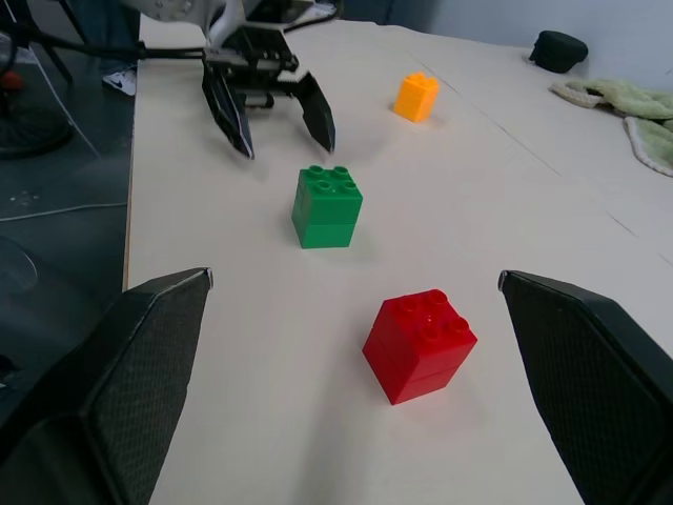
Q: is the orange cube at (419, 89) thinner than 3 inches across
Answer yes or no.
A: yes
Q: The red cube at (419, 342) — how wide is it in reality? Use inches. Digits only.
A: 1.9
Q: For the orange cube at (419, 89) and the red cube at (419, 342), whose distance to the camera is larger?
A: orange cube
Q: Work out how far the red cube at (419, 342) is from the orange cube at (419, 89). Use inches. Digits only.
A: 12.8
